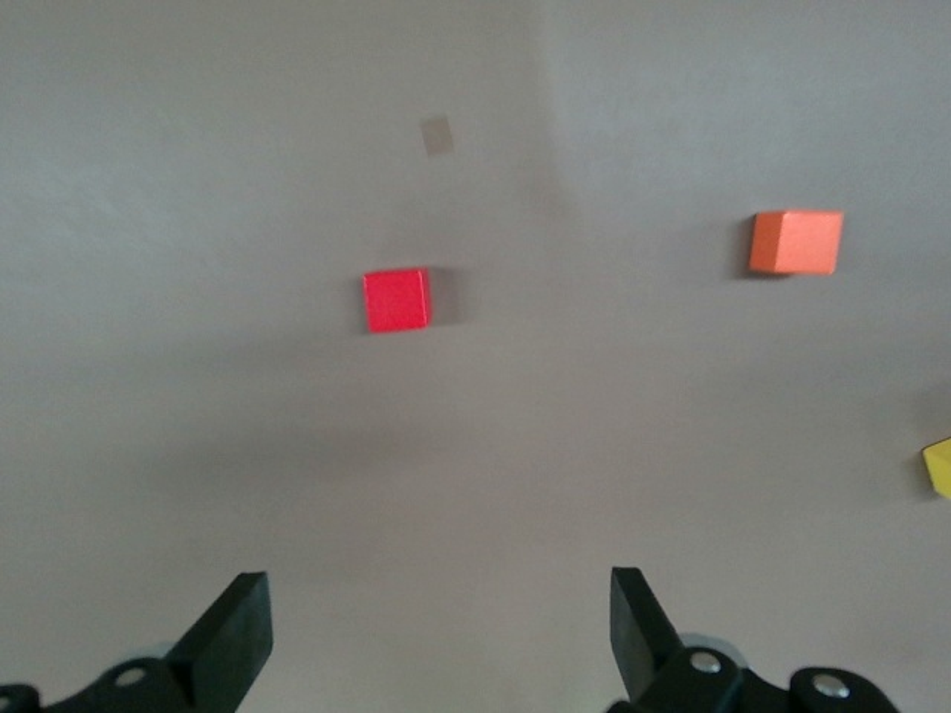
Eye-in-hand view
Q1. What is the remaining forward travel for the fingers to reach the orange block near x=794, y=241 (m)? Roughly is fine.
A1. 0.31 m

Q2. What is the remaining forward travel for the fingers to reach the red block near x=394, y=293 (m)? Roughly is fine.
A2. 0.32 m

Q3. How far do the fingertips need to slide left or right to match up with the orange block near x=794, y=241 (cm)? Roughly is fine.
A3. right by 26 cm

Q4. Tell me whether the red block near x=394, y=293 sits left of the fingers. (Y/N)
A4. Y

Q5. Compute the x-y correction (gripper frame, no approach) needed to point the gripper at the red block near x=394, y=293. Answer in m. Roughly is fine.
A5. left by 0.06 m / up by 0.09 m

